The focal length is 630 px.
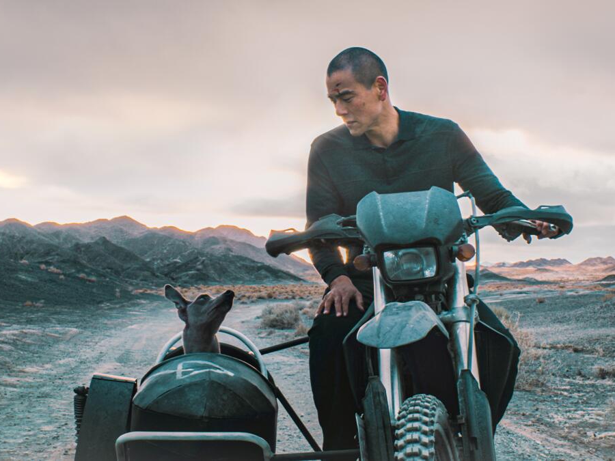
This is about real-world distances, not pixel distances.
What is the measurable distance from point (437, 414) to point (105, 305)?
3003 cm

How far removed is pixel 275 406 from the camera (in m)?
2.68

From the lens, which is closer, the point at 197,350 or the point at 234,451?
the point at 234,451

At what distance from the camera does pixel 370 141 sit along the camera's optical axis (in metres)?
3.22

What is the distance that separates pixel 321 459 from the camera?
288 cm

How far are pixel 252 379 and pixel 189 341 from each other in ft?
1.12

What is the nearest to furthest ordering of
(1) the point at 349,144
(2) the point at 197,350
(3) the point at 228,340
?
(2) the point at 197,350 < (1) the point at 349,144 < (3) the point at 228,340

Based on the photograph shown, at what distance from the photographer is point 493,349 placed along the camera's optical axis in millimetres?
2646

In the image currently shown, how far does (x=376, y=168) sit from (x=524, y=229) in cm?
83

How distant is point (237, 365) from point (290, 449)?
2983mm

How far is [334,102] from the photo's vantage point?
3.01m

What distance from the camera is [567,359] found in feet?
36.0

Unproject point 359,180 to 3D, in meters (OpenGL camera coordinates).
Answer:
(0.27, 0.25, -3.19)

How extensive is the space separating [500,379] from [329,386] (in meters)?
0.78

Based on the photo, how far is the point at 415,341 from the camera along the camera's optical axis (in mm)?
2044

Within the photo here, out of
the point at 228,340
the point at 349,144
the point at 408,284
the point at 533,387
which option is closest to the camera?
the point at 408,284

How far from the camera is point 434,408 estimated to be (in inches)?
78.8

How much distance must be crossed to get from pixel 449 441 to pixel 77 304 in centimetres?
2890

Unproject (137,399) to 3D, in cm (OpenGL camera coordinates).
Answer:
(-66, -66, -246)

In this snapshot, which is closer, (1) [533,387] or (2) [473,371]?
(2) [473,371]

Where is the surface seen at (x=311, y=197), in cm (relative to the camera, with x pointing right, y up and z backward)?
(2, 18, -338)

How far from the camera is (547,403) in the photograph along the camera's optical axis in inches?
289
